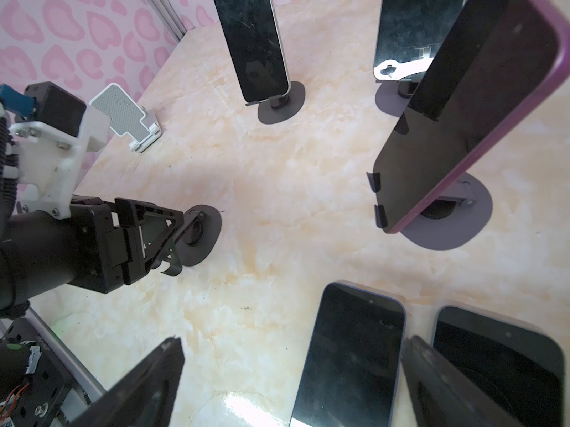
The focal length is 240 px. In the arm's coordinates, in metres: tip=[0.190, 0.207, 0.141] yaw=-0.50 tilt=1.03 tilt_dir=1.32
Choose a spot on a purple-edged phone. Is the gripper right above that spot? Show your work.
Purple-edged phone: pixel (507, 57)
Where the gripper would land: (348, 354)
Gap right in the picture ≈ 0.104 m
Gap up in the picture ≈ 0.099 m
Picture right, in the arm's axes = (cos(yaw), sin(yaw)) = (cos(-0.50), sin(-0.50)) = (0.878, -0.479)
Picture up, in the arm's axes = (-sin(yaw), cos(yaw)) = (0.479, 0.878)
Move = gap right · picture right + gap up · picture up = 0.104 · (0.878, -0.479) + 0.099 · (0.479, 0.878) = (0.139, 0.037) m
Goal = tip + move = (0.190, 0.207) + (0.139, 0.037) = (0.329, 0.244) m
Distance to move = √(0.139² + 0.037²) = 0.144 m
Lined up (within 0.02 m)? 0.144 ≥ 0.02, so no
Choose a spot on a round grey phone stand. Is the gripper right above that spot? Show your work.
Round grey phone stand: pixel (457, 215)
Where the gripper would land: (348, 354)
Gap right in the picture ≈ 0.110 m
Gap up in the picture ≈ 0.102 m
Picture right, in the arm's axes = (cos(yaw), sin(yaw)) = (cos(-0.50), sin(-0.50)) = (0.878, -0.479)
Picture up, in the arm's axes = (-sin(yaw), cos(yaw)) = (0.479, 0.878)
Move = gap right · picture right + gap up · picture up = 0.110 · (0.878, -0.479) + 0.102 · (0.479, 0.878) = (0.145, 0.037) m
Goal = tip + move = (0.190, 0.207) + (0.145, 0.037) = (0.335, 0.244) m
Distance to move = √(0.145² + 0.037²) = 0.150 m
Lined up (within 0.02 m)? 0.150 ≥ 0.02, so no
